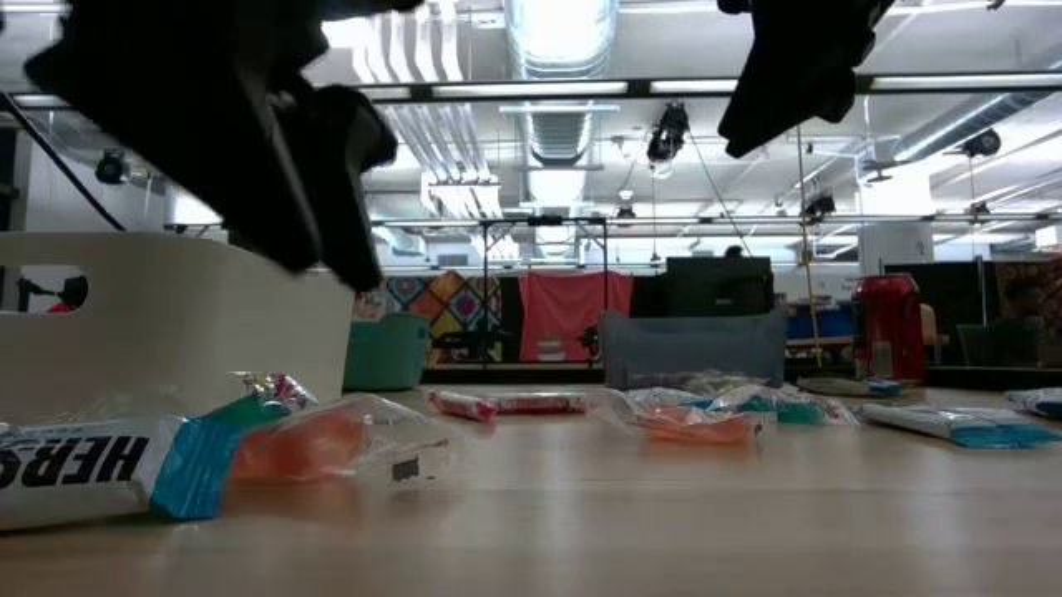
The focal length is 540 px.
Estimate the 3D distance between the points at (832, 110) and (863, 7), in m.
0.086
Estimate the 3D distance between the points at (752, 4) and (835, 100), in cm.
9.1
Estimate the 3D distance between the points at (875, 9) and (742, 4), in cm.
9.6
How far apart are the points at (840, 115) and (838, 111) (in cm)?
1.0
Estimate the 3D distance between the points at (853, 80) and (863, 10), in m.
0.068
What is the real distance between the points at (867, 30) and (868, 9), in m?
0.019
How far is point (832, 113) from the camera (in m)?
0.398
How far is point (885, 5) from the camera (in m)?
0.328
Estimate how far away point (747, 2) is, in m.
0.388
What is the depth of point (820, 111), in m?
0.416
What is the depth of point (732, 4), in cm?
39.3
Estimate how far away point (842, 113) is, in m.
0.401
